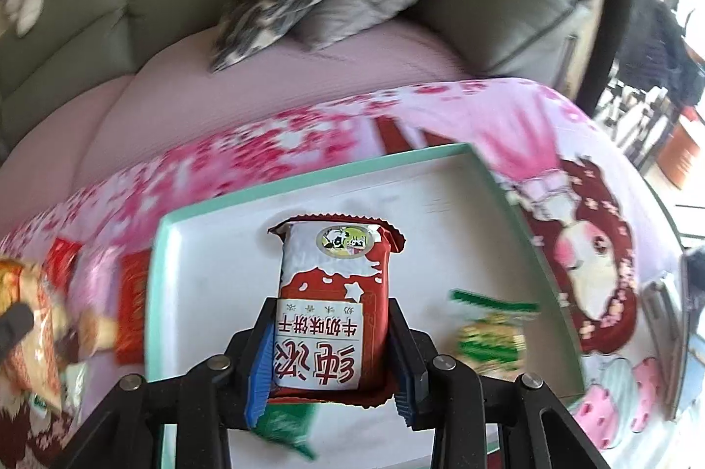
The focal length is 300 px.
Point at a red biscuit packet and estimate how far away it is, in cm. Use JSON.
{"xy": [331, 318], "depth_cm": 10.1}
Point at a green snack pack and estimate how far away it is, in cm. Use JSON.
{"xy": [285, 424], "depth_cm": 15.1}
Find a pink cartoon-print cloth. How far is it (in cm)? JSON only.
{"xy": [527, 132], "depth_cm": 28.3}
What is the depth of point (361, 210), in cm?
25.7
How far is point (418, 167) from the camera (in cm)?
25.8
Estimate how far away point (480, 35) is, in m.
0.351
